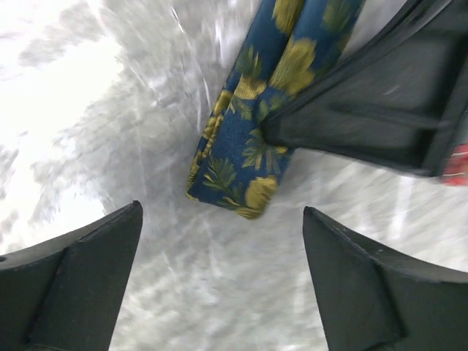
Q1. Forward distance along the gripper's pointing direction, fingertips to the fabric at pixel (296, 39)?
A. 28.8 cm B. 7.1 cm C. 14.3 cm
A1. B

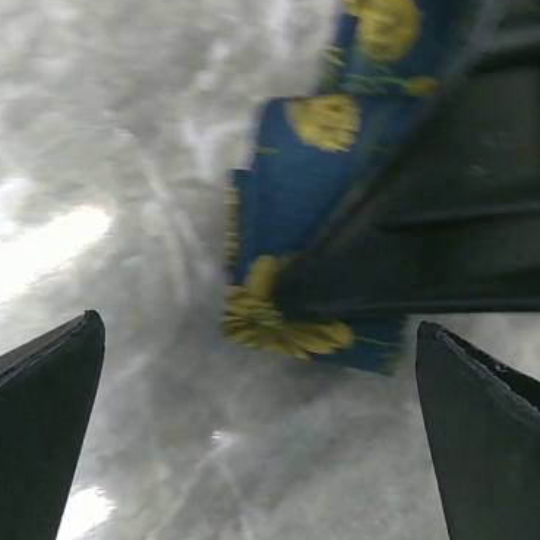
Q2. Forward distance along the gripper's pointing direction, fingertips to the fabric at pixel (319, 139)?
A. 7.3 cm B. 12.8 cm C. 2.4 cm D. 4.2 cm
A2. D

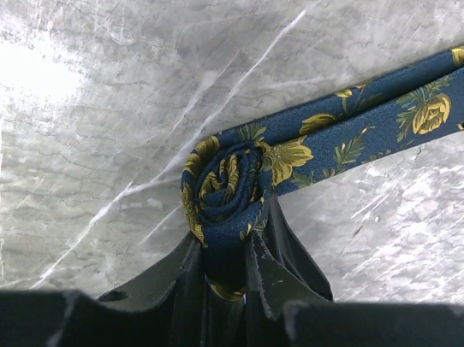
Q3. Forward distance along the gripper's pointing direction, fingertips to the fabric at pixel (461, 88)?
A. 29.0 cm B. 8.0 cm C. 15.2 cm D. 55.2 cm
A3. B

